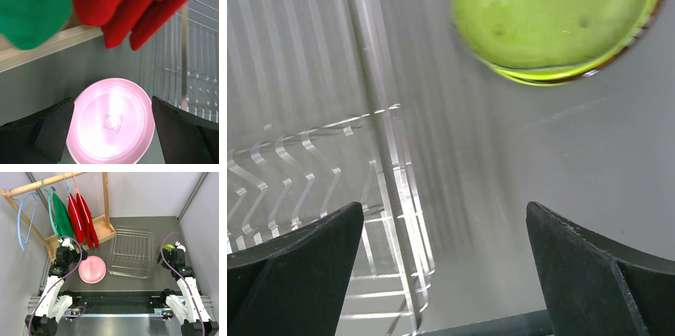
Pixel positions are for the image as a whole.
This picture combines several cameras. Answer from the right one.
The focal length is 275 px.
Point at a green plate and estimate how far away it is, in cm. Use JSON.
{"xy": [552, 35], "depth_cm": 21.7}
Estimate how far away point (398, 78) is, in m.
0.30
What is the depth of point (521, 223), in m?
0.28
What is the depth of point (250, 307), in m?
0.07
